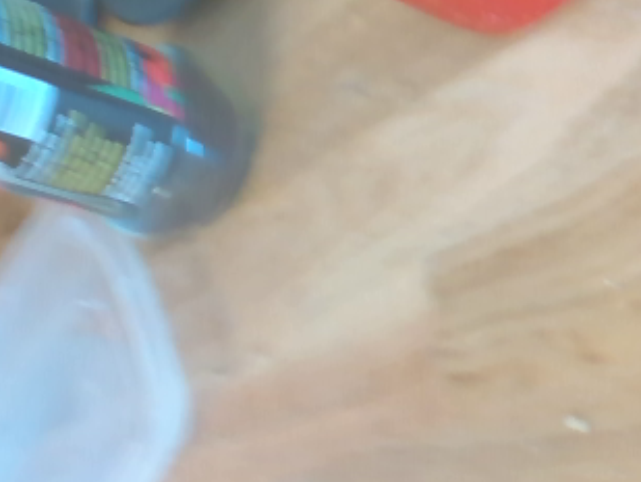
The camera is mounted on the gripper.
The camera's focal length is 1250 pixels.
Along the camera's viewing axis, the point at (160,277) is 49 centimetres out.
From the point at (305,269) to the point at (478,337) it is 8 centimetres.
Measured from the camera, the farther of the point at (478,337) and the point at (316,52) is the point at (316,52).
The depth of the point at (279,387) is 42 centimetres.
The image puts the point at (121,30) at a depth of 54 centimetres.
